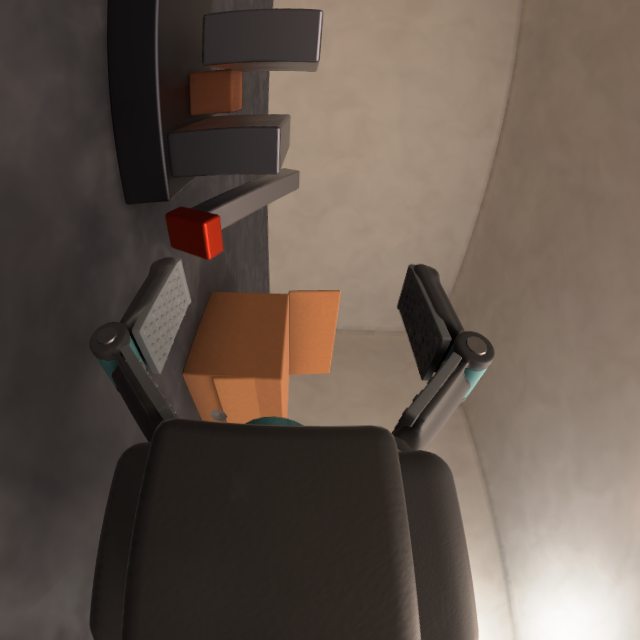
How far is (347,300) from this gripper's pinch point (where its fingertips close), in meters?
4.154

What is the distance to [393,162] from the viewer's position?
9.867 ft

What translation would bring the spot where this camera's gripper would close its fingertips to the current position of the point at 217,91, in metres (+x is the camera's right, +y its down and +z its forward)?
(-0.048, -0.116, 0.008)

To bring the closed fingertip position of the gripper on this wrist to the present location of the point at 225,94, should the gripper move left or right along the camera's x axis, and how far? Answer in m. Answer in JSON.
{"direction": "left", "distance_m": 0.044}

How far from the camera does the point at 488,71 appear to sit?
222.1 cm

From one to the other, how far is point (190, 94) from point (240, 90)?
34 millimetres

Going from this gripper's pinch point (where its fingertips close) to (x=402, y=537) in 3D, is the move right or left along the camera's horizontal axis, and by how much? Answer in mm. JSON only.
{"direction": "right", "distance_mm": 20}

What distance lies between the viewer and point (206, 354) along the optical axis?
0.898 feet

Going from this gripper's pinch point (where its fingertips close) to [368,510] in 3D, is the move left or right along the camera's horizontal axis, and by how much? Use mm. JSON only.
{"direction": "right", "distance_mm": 17}

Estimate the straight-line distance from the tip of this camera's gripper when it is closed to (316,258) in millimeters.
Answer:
3750

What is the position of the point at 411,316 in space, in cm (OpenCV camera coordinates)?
(3.8, -0.1, 12.7)

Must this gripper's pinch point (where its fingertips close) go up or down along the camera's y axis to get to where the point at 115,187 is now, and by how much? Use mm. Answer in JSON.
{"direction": "up", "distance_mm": 54}

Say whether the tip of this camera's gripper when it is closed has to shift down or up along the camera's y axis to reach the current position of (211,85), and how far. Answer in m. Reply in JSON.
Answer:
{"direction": "up", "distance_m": 0.119}

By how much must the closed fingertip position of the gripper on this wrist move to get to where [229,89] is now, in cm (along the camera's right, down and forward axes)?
(-4.1, -11.6, 0.8)

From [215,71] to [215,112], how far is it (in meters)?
0.026

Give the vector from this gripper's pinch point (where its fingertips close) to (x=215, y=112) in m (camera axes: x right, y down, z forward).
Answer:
(-0.051, -0.106, 0.017)

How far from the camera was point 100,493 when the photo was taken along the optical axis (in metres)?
0.119

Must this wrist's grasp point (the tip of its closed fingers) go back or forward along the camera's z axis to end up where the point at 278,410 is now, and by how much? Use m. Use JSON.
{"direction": "forward", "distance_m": 0.158}

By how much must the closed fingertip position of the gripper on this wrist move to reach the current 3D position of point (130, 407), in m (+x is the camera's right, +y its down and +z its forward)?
(-0.046, 0.043, -0.054)

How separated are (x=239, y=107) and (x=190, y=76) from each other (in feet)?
0.130
